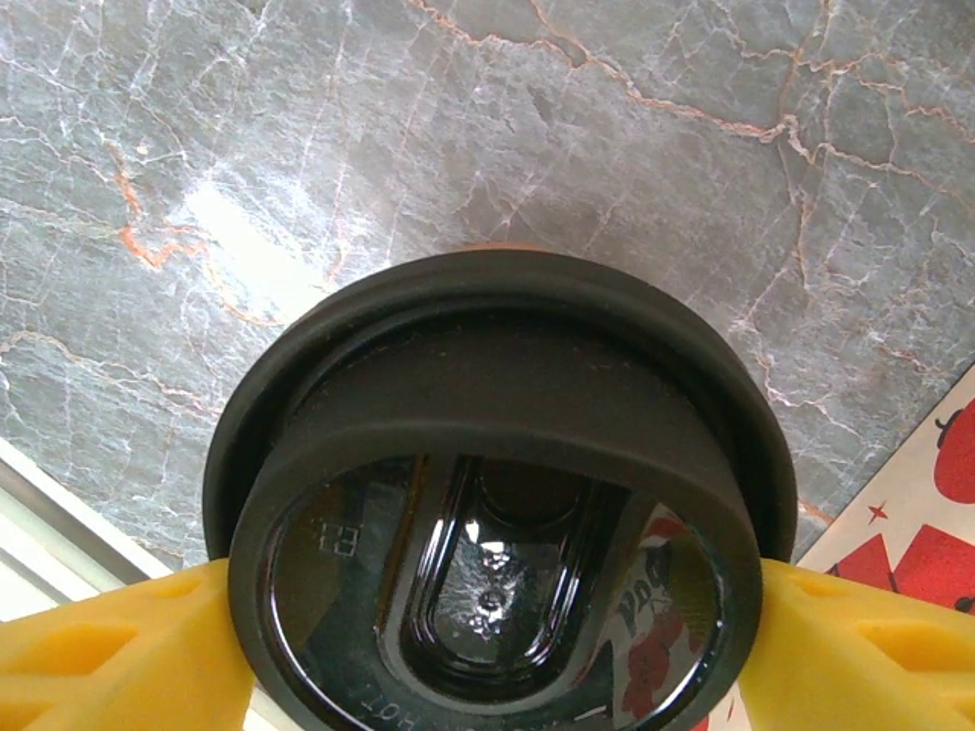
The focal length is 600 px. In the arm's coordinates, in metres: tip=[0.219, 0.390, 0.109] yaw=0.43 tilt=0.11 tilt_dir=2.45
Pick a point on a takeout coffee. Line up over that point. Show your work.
Takeout coffee: at (501, 504)
Going straight down, the gripper lands at: (496, 584)
Offset right in the image: about 0.001 m
Offset up in the image: about 0.018 m
Image right, in the arm's axes = (cos(yaw), sin(yaw)) = (cos(0.43), sin(0.43)) = (0.909, 0.417)
Image up, in the arm's axes = (-sin(yaw), cos(yaw)) = (-0.417, 0.909)
Move = offset right * image right + offset up * image up = 0.001 * (0.909, 0.417) + 0.018 * (-0.417, 0.909) = (-0.007, 0.017) m
New position = tip + move = (0.219, 0.390) + (-0.007, 0.017) = (0.212, 0.407) m
Distance to move = sqrt((-0.007)^2 + 0.017^2) = 0.018 m
Already lined up (within 0.02 m)? 0.018 < 0.02, so yes
